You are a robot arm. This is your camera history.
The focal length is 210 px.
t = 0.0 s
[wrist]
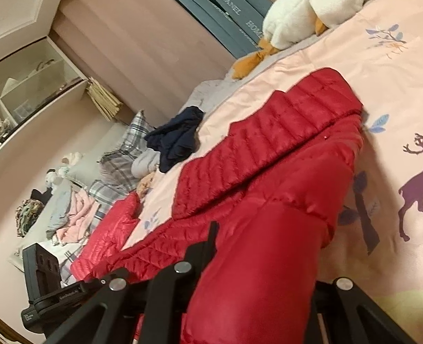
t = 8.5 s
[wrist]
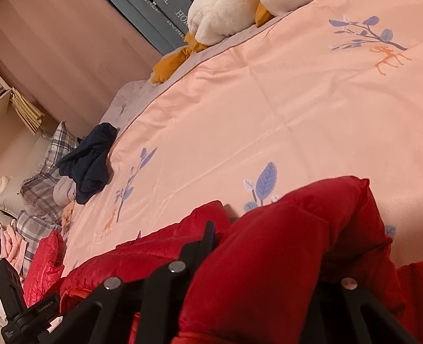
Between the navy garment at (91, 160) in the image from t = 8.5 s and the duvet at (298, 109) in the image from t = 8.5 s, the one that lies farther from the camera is the navy garment.
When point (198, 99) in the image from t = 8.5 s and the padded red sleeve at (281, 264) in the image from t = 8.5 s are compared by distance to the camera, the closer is the padded red sleeve at (281, 264) in the image from t = 8.5 s.
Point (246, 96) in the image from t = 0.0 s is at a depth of 703 mm.
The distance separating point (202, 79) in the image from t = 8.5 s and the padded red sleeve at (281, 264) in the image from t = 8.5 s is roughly 477 mm.
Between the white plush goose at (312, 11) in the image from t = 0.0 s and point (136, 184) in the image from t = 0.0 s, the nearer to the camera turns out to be the white plush goose at (312, 11) in the image from t = 0.0 s.
